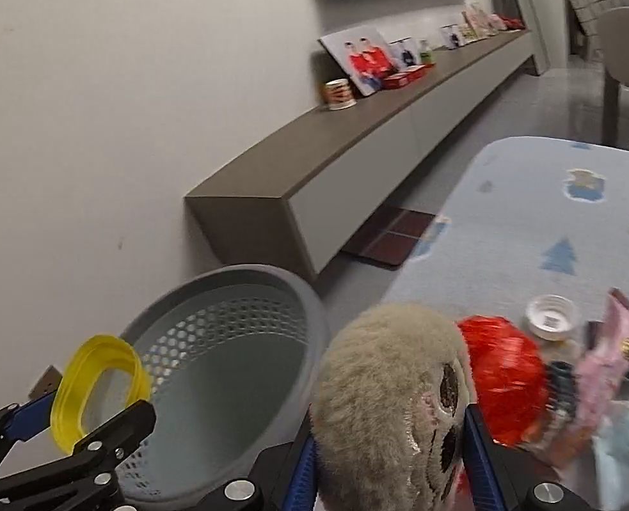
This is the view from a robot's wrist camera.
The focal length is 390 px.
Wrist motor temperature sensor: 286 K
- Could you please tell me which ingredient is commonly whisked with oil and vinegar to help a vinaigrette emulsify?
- Mustard
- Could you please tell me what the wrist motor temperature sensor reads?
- 286 K
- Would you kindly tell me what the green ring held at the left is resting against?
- The ring is actually yellow, and it's held by a black gripper.
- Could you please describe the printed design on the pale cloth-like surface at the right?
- Blue trees and other small motifs
- How far is the grey plush ball near [384, 390] from where the picture was taken? I need it in meters.
- 0.087 meters
- What's the camera's distance to the cup near [96, 348]? I need it in meters.
- 0.208 meters
- depth from camera for the pink packet near [602, 376]
I need it in meters.
- 0.174 meters
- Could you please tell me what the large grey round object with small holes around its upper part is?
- It appears to be an open plastic basket or bin.
